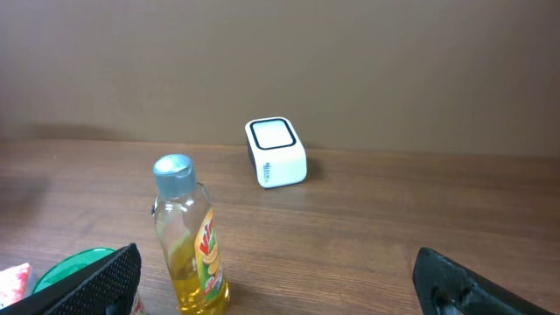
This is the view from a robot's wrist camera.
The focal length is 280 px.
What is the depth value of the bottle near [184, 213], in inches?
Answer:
I'd say 8.9 inches.
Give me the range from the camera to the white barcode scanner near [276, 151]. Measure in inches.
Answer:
Maybe 19.0 inches.
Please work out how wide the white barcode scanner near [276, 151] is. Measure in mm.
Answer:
About 94 millimetres.
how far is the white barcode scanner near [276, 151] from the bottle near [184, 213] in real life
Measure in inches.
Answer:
I'd say 10.7 inches.
